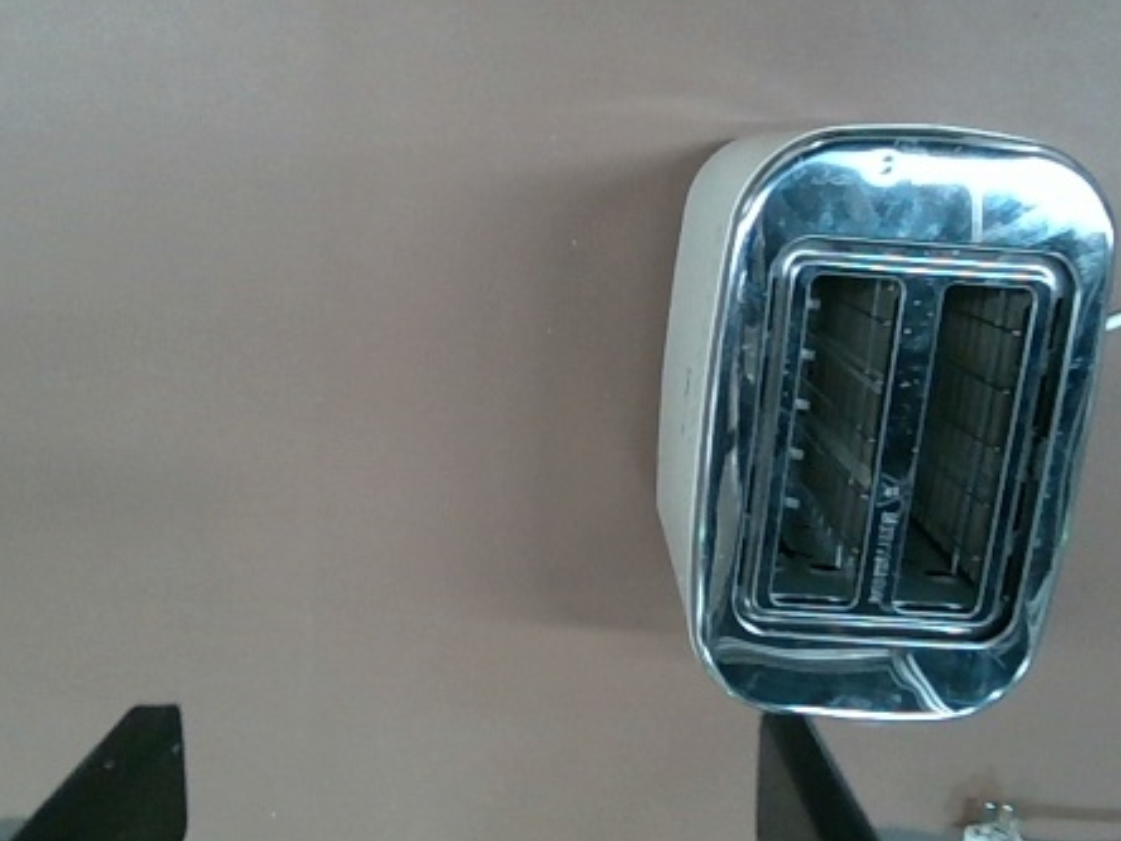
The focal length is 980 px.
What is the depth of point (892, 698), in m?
0.42
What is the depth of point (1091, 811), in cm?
63.5
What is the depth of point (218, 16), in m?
0.53
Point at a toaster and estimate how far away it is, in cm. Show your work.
Position in the image: (892, 425)
Edge pixels: (845, 714), (908, 127)
Size in the image = √((908 − 845)² + (714 − 127)²) = 590 px
Actual size ≈ 24.4 cm
Depth = focal length × actual size / size in the image = 980 × 24.4 / 590 = 40.5 cm
